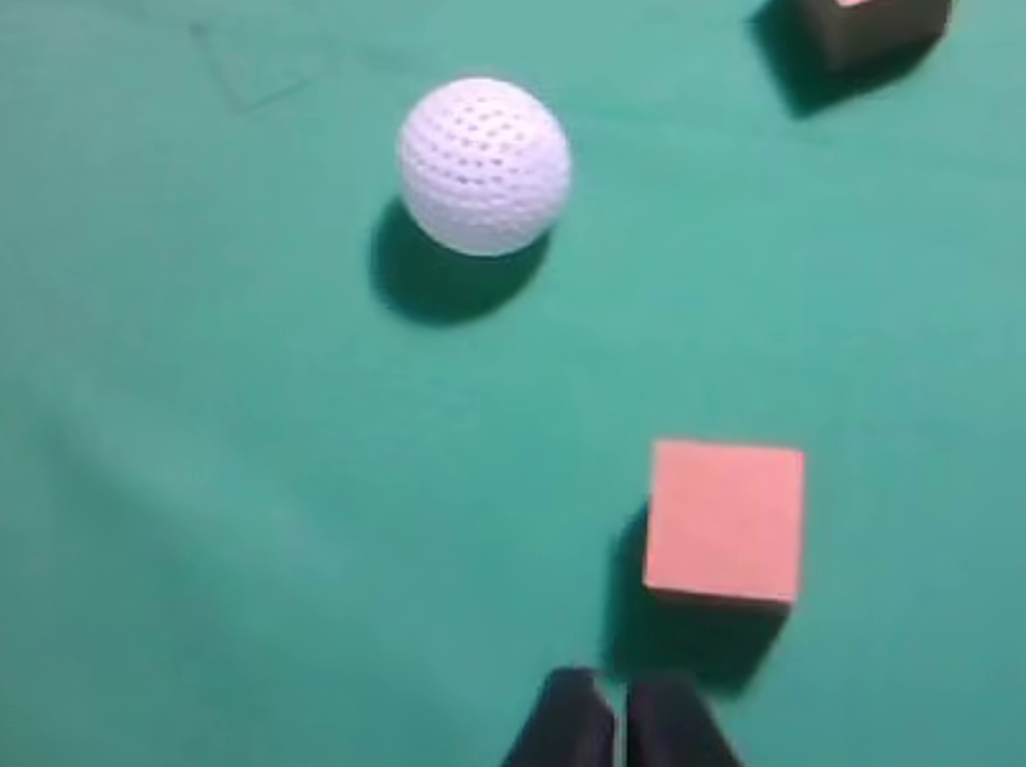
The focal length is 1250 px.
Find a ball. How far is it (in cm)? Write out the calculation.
Pixel: (479, 164)
Endpoints: (484, 77), (484, 256)
Apparent span = 256 − 77 = 179 px
Actual span ≈ 4.2 cm
Distance from the camera = focal length × actual span / apparent span = 1250 × 4.2 / 179 = 29.3 cm
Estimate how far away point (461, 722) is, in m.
0.28
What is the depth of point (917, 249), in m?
0.31
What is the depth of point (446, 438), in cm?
30.2
